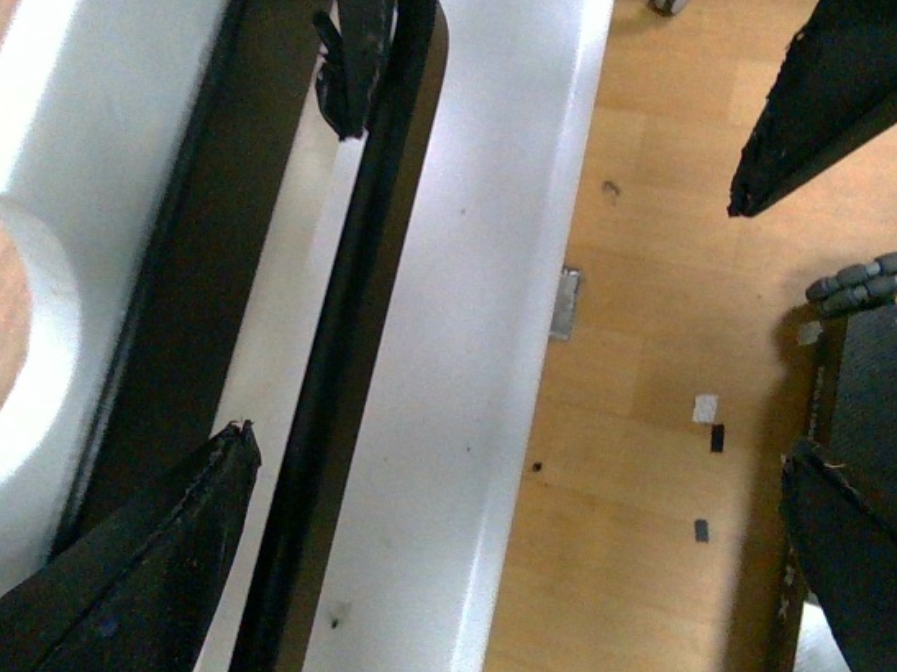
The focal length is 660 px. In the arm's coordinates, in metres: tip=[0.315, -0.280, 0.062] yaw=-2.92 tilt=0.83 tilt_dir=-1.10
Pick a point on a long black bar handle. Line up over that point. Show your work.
Long black bar handle: at (353, 318)
Going straight down, the gripper lands at: (606, 476)
Error right in the picture: about -0.021 m
Error up in the picture: about 0.016 m
Picture right, in the arm's axes = (cos(yaw), sin(yaw)) = (cos(-2.92), sin(-2.92)) = (-0.976, -0.220)
Picture up, in the arm's axes = (-sin(yaw), cos(yaw)) = (0.220, -0.976)
Move = error right * picture right + error up * picture up = -0.021 * (-0.976, -0.220) + 0.016 * (0.220, -0.976) = (0.024, -0.011) m
Goal = tip + move = (0.315, -0.280) + (0.024, -0.011) = (0.339, -0.291) m
Length of the move = sqrt(0.024^2 + (-0.011)^2) = 0.026 m
Lined up to begin with (within 0.02 m)? 0.026 >= 0.02, so no
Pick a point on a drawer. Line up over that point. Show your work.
Drawer: at (38, 204)
Going straight down, the gripper lands at: (606, 476)
Error right in the picture: about -0.046 m
Error up in the picture: about 0.023 m
Picture right, in the arm's axes = (cos(yaw), sin(yaw)) = (cos(-2.92), sin(-2.92)) = (-0.976, -0.220)
Picture up, in the arm's axes = (-sin(yaw), cos(yaw)) = (0.220, -0.976)
Move = error right * picture right + error up * picture up = -0.046 * (-0.976, -0.220) + 0.023 * (0.220, -0.976) = (0.050, -0.012) m
Goal = tip + move = (0.315, -0.280) + (0.050, -0.012) = (0.365, -0.292) m
Length of the move = sqrt(0.050^2 + (-0.012)^2) = 0.051 m
Lined up to begin with (within 0.02 m)? 0.051 >= 0.02, so no
